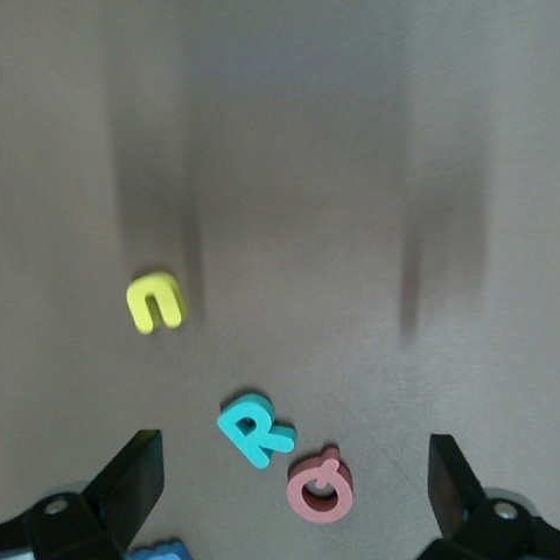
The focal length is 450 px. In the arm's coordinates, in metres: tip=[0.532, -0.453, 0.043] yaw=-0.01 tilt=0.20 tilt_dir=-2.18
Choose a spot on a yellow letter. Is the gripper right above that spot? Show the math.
Yellow letter: at (154, 294)
Going straight down, the gripper lands at: (316, 389)
Gap right in the image ≈ -0.073 m
Gap up in the image ≈ 0.046 m
Image right, in the arm's axes = (cos(yaw), sin(yaw)) = (cos(-0.01), sin(-0.01)) = (1.000, -0.010)
Image up, in the arm's axes = (-sin(yaw), cos(yaw)) = (0.010, 1.000)
Move = gap right × image right + gap up × image up = -0.073 × (1.000, -0.010) + 0.046 × (0.010, 1.000) = (-0.073, 0.047) m
Goal = tip + move = (0.532, -0.453) + (-0.073, 0.047) = (0.459, -0.406) m
Distance to move = √((-0.073)² + 0.047²) = 0.087 m
Lined up (within 0.02 m)? 0.087 ≥ 0.02, so no
